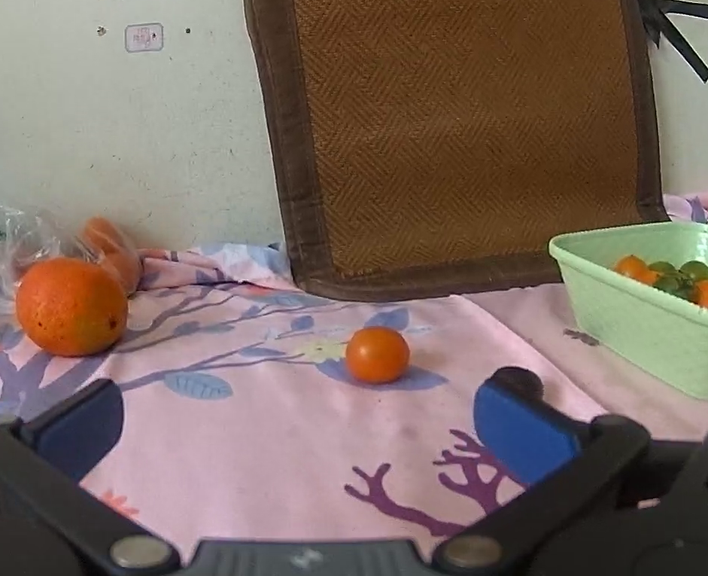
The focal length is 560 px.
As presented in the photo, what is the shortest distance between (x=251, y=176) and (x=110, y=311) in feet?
0.683

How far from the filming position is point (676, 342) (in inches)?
9.80

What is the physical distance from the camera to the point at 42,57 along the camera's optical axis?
0.409m

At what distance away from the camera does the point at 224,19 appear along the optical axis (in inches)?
16.97

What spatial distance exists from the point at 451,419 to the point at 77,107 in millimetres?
402

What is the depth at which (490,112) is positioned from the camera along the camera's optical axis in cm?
47.8

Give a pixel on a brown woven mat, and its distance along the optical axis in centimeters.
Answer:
(458, 98), 47.2 centimeters

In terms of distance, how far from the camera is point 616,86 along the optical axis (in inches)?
19.04

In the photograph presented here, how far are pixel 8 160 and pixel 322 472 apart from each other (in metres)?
0.413

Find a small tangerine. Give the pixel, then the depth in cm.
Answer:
[377, 355], 28.3 cm

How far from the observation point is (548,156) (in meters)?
0.496

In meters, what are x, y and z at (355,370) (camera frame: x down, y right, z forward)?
(0.043, 0.001, 0.287)

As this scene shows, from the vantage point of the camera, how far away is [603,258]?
36.9 cm

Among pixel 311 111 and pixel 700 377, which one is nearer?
pixel 700 377

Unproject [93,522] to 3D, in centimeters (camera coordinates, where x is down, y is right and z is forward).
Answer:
(3.1, -3.3, 6.3)

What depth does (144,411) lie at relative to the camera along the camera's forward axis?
0.262m

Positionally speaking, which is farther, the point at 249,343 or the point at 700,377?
the point at 249,343

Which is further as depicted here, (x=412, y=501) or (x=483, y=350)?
(x=483, y=350)

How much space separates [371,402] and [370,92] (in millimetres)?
293
